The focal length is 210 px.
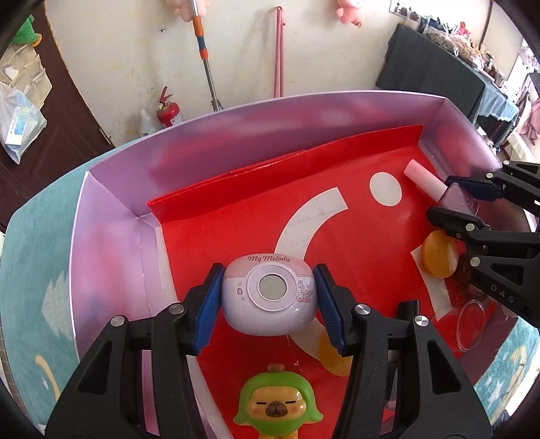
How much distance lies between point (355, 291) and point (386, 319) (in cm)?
5.7

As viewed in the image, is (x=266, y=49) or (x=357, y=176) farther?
(x=266, y=49)

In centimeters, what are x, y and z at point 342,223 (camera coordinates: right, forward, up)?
(5.3, 14.3, -0.6)

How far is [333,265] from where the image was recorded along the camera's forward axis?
0.131 metres

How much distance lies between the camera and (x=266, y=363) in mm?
104

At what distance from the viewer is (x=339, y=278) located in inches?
5.01

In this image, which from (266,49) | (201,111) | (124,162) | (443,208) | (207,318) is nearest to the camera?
(207,318)

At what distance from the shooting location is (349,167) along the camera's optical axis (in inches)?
6.27

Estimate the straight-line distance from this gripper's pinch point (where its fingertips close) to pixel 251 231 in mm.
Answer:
28

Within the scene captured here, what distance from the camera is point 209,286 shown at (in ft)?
0.291

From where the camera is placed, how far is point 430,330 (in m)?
0.053

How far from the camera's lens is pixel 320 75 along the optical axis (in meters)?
1.007

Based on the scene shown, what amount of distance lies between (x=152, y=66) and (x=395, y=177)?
1.095m

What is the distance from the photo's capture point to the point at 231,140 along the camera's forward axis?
11.6 cm

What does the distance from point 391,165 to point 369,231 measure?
0.232ft

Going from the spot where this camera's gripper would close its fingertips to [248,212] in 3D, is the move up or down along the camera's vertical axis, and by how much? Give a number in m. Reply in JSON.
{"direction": "up", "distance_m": 0.037}

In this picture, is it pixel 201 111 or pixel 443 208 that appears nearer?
pixel 443 208

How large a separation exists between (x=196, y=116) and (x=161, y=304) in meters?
1.181

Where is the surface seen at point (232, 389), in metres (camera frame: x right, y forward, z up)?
(-0.022, 0.096, -0.109)

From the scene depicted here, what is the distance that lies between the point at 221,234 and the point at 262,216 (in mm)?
31

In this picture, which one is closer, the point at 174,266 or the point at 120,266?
the point at 120,266

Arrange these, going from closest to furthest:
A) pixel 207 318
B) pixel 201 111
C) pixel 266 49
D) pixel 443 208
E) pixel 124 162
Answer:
pixel 207 318 → pixel 124 162 → pixel 443 208 → pixel 266 49 → pixel 201 111

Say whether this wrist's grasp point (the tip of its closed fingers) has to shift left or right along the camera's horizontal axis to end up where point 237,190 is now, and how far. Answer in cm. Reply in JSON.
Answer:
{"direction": "left", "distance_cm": 2.0}

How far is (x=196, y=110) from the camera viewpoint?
1.023m

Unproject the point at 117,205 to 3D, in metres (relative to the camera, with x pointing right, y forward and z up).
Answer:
(-0.106, 0.119, 0.007)

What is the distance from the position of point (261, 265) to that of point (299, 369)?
74mm

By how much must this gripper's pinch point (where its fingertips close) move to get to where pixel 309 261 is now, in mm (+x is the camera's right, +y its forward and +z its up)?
(27, 2, 5)
